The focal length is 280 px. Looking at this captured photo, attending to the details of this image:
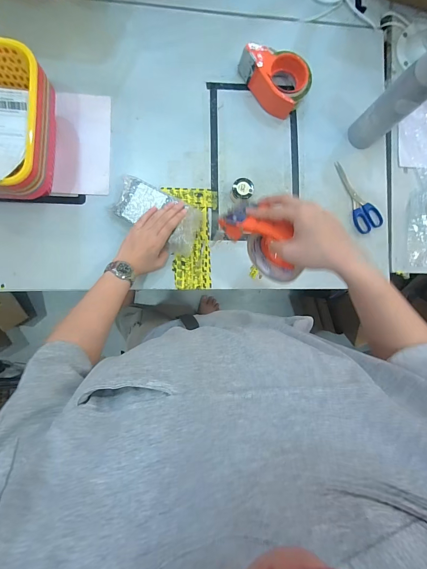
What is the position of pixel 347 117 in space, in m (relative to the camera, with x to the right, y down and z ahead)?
(0.305, -0.380, 0.645)

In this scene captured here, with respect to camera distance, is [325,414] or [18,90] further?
[18,90]

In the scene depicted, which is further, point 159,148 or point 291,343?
point 159,148

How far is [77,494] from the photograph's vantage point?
17.9 centimetres

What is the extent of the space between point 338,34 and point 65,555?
0.935 metres

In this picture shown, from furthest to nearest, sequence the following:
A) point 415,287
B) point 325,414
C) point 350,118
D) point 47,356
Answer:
point 415,287 → point 350,118 → point 47,356 → point 325,414

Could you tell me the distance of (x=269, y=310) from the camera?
4.408 feet

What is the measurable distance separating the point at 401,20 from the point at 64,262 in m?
0.939

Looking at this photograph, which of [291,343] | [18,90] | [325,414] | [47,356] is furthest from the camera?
[18,90]

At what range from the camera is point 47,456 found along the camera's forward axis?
0.206 m

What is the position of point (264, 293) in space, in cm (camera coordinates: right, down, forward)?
(24.2, 4.4, 134.1)

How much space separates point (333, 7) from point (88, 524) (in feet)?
3.142

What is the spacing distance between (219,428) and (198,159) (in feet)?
1.804

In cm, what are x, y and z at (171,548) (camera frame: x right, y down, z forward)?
(-2.1, 13.5, 14.4)

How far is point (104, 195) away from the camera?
0.582 m

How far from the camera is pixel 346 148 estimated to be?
636 millimetres

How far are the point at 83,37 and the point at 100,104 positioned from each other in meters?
0.159

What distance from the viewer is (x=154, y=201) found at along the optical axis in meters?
0.545

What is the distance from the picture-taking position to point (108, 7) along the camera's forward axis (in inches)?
24.08

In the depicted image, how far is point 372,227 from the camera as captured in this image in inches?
24.99

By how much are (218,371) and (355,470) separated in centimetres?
11.8

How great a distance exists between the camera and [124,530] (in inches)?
6.23

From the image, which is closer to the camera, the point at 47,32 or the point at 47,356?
the point at 47,356
